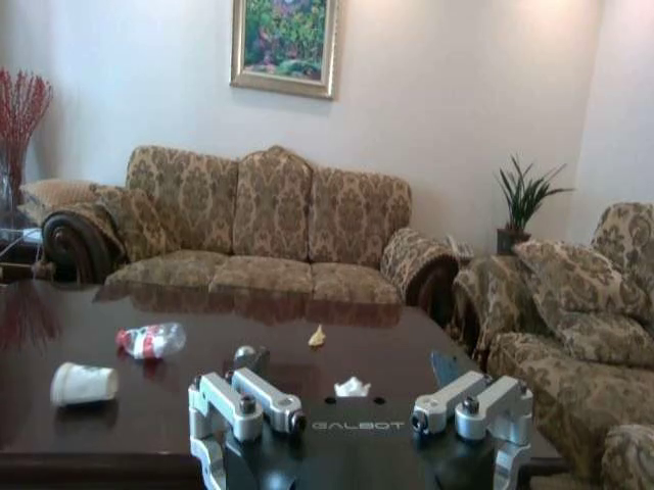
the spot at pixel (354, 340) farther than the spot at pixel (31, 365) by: 0.33 meters
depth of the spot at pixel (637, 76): 2.48 meters
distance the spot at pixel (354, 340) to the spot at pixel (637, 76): 2.83 meters
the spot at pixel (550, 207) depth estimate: 2.96 meters
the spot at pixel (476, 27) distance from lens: 2.69 meters
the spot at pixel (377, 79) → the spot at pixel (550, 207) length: 1.78 meters
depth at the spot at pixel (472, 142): 2.80 meters
